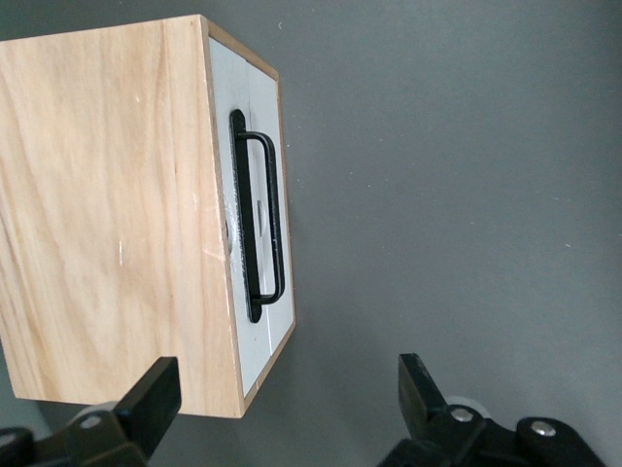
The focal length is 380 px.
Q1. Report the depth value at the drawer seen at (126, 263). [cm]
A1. about 33.6 cm

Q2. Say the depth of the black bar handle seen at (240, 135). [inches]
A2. about 13.3 in

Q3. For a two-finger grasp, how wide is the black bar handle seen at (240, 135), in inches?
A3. about 1.4 in

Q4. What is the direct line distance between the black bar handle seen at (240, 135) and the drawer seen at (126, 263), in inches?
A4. about 6.0 in

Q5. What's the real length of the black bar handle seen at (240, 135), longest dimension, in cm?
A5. about 16.4 cm

